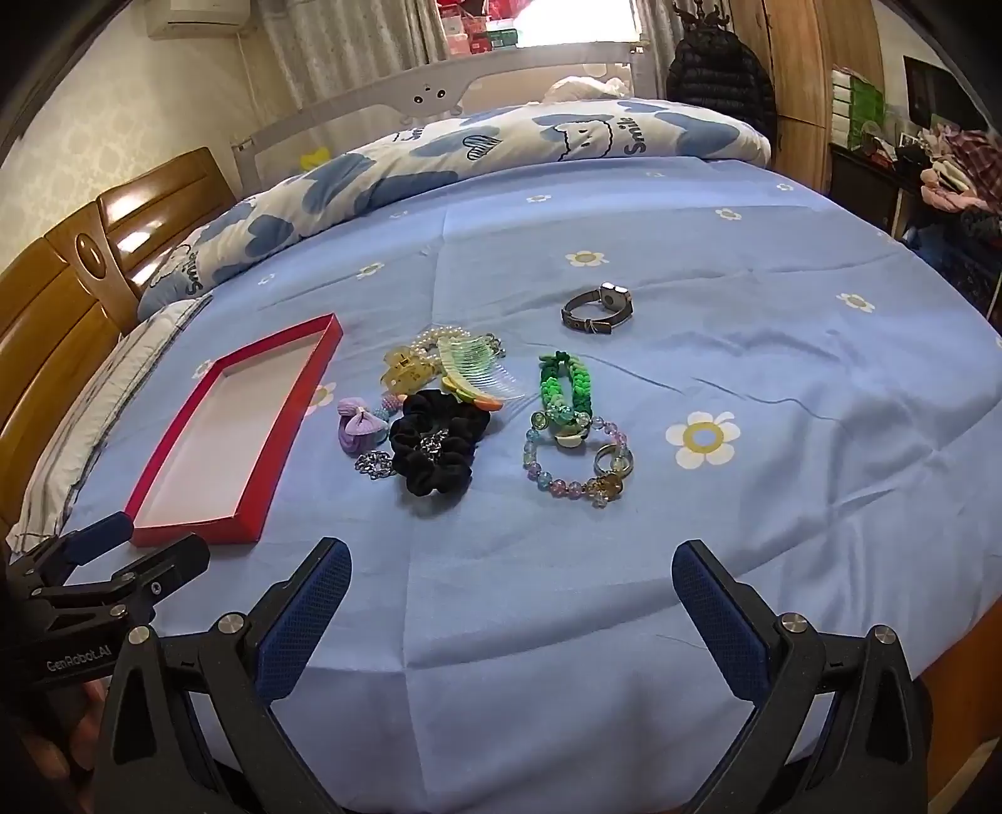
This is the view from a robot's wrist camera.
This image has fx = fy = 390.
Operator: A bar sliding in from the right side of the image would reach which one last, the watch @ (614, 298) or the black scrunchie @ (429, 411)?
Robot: the black scrunchie
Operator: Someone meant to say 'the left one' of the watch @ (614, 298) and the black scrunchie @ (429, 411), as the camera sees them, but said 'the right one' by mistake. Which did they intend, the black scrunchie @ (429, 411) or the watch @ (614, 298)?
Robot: the black scrunchie
